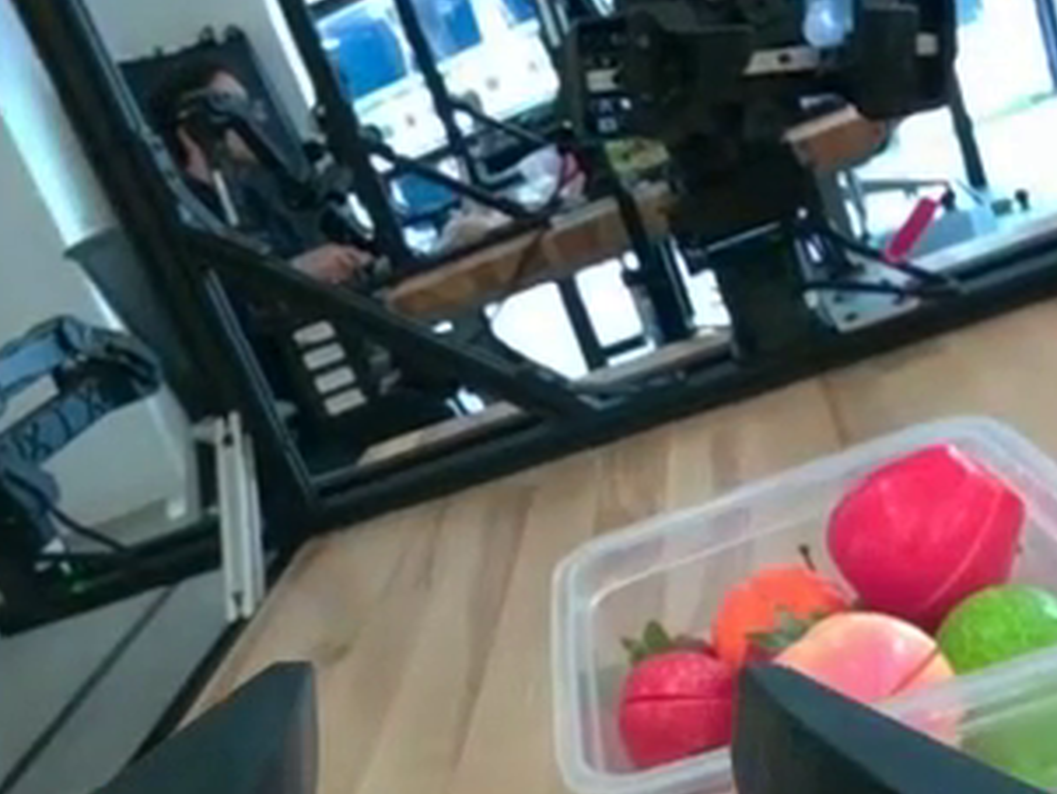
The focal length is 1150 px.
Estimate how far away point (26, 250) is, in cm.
395.0
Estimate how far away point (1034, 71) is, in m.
4.26
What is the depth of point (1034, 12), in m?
4.17
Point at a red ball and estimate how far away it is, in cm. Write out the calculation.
Location: (922, 533)
Edge pixels: (852, 585), (1002, 483)
Size in pixels = √((1002 − 852)² + (585 − 483)²) = 181 px
True size ≈ 5.8 cm
Distance from the camera = focal length × true size / size in pixels = 1150 × 5.8 / 181 = 36.9 cm
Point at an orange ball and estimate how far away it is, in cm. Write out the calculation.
Location: (789, 592)
Edge pixels: (712, 639), (822, 578)
Size in pixels = √((822 − 712)² + (639 − 578)²) = 126 px
True size ≈ 4.3 cm
Distance from the camera = focal length × true size / size in pixels = 1150 × 4.3 / 126 = 39.2 cm
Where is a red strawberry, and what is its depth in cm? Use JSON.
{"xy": [680, 690], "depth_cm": 37.4}
